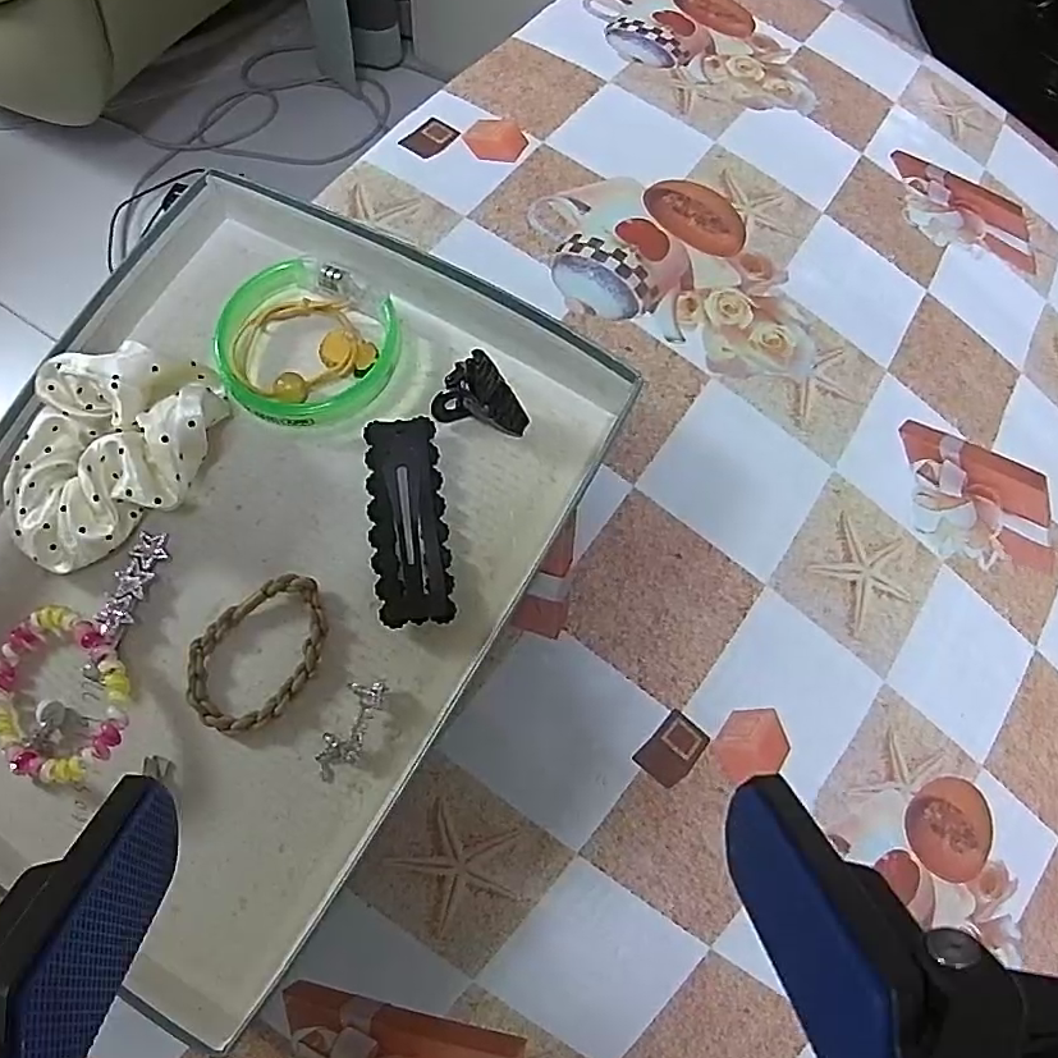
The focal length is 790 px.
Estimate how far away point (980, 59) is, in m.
0.690
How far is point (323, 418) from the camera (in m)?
0.307
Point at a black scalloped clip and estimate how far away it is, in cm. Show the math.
Pixel: (408, 532)
Opposite edges: (399, 420), (416, 622)
Apparent span = √((416 − 399)² + (622 − 420)²) = 203 px
Physical span ≈ 8.0 cm
Depth = focal length × physical span / apparent span = 790 × 8.0 / 203 = 31.1 cm
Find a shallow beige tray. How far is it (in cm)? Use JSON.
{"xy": [266, 838], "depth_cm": 28.1}
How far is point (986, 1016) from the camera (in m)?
0.058
